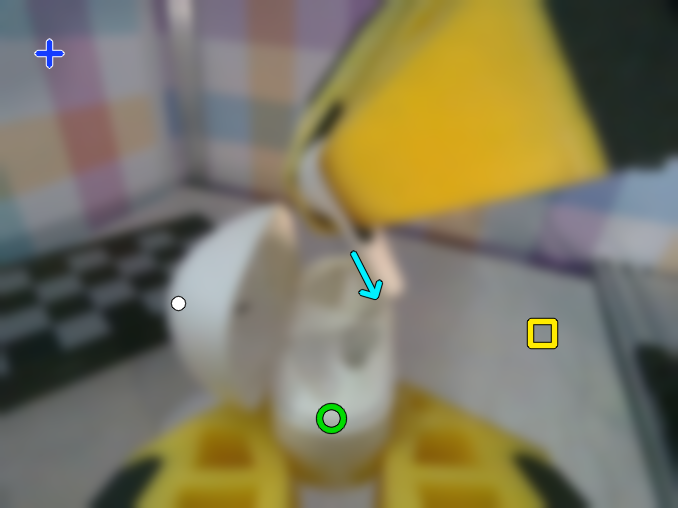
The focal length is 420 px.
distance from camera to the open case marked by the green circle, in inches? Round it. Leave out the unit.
2

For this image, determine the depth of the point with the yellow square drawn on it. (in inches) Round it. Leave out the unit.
19

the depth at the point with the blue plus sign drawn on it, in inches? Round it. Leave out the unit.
21

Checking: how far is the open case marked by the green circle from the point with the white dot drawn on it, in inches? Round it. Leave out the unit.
1

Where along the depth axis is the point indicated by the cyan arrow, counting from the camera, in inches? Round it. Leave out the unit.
3

